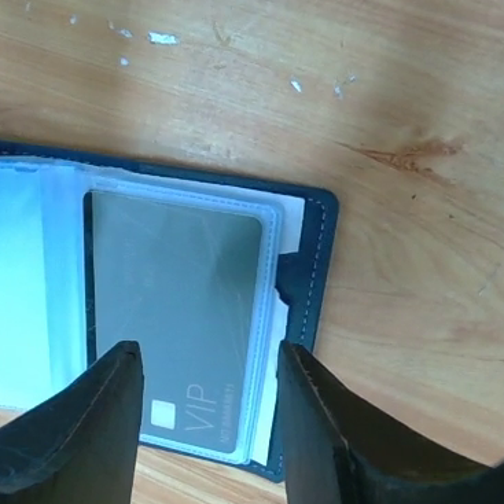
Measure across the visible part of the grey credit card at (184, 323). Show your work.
Physical size ≈ 5.2 cm
Endpoints: (89, 315), (249, 330)
Apparent size = √((249 − 89)² + (330 − 315)²) = 161 px
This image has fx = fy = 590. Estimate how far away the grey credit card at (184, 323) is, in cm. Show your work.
Depth = focal length × physical size ÷ apparent size = 590 × 5.2 ÷ 161 = 19.1 cm
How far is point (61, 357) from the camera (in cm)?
20.2
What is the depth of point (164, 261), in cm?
17.6
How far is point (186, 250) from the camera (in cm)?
17.3
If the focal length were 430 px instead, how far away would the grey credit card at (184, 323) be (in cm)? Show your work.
Depth = focal length × physical size ÷ apparent size = 430 × 5.2 ÷ 161 = 13.9 cm
